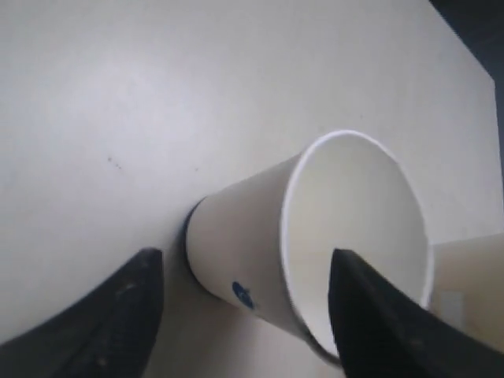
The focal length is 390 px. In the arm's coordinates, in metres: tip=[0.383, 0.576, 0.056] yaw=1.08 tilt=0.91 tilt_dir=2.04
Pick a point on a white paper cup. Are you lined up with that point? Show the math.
White paper cup: at (263, 236)
Where the gripper would land if lowered vertically: (248, 276)
Error right in the picture: about -0.001 m
Error up in the picture: about 0.011 m
Picture right, in the arm's axes = (cos(yaw), sin(yaw)) = (cos(1.08), sin(1.08)) = (0.471, 0.882)
Picture up, in the arm's axes = (-sin(yaw), cos(yaw)) = (-0.882, 0.471)
Move = error right * picture right + error up * picture up = -0.001 * (0.471, 0.882) + 0.011 * (-0.882, 0.471) = (-0.010, 0.004) m
Target = tip + move = (0.383, 0.576) + (-0.010, 0.004) = (0.373, 0.580) m
Length of the move = sqrt((-0.010)^2 + 0.004^2) = 0.011 m
Lined up (within 0.02 m)? 0.011 < 0.02, so yes
